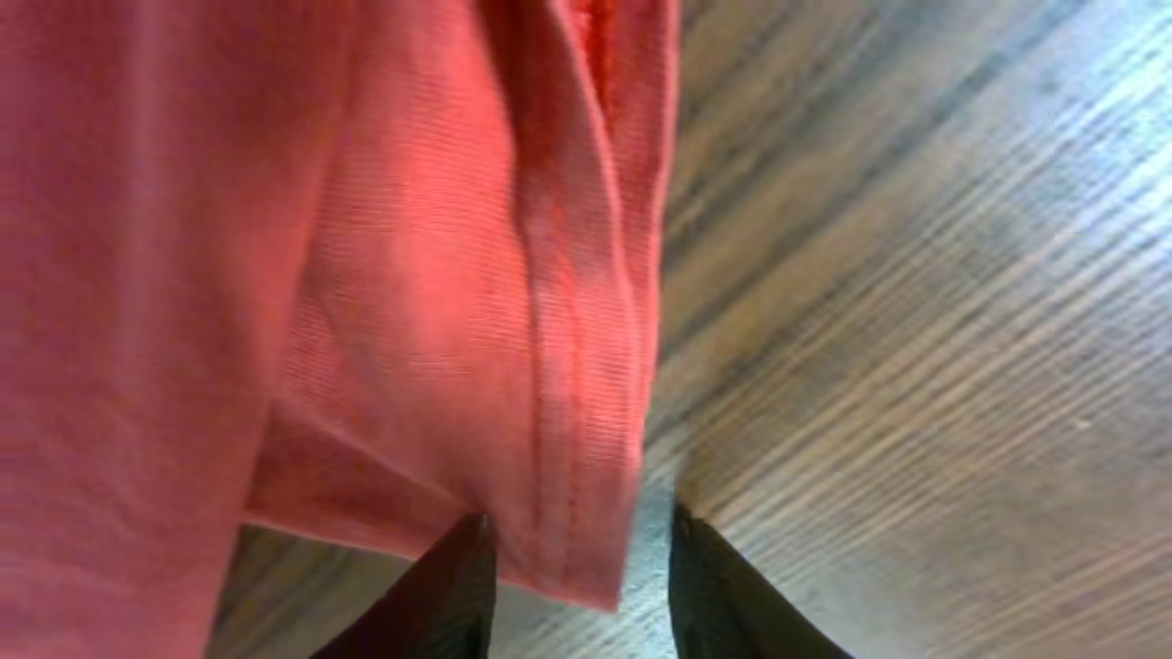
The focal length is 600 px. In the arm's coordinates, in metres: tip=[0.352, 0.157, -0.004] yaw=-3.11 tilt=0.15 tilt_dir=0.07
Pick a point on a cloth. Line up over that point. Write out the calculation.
Cloth: pixel (332, 189)
Spot straight below the gripper: (582, 533)
Offset right in the picture: about -0.034 m
Offset up in the picture: about 0.054 m
Picture right, in the arm's axes = (cos(yaw), sin(yaw)) = (cos(-3.11), sin(-3.11)) = (-1.000, -0.032)
Picture up, in the arm's axes = (-sin(yaw), cos(yaw)) = (0.032, -1.000)
Move = offset right * picture right + offset up * picture up = -0.034 * (-1.000, -0.032) + 0.054 * (0.032, -1.000) = (0.036, -0.053) m
New position = tip + move = (0.352, 0.157) + (0.036, -0.053) = (0.388, 0.104) m
Length of the move = sqrt(0.036^2 + (-0.053)^2) = 0.064 m
Lined up already (within 0.02 m)? 0.064 >= 0.02, so no
